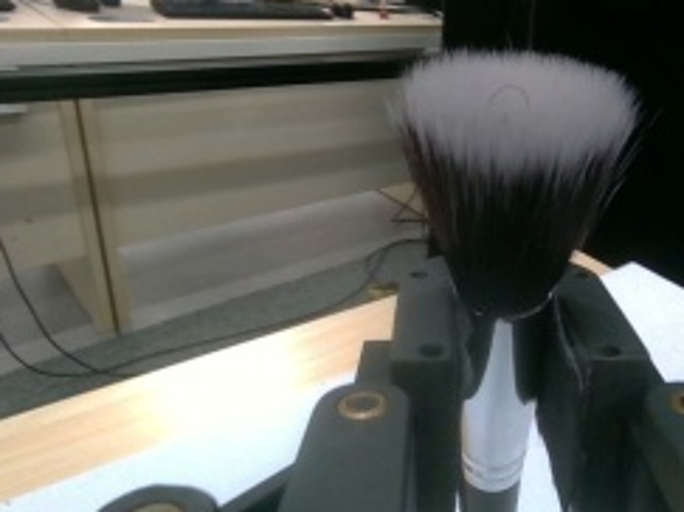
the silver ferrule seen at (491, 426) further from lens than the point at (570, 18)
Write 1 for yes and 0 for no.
0

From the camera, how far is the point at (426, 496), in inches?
3.2 inches

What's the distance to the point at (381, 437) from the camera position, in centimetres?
6.4 centimetres

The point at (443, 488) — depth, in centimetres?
8.0 centimetres

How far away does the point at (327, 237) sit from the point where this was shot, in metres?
2.082 metres

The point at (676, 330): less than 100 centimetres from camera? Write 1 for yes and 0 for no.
1

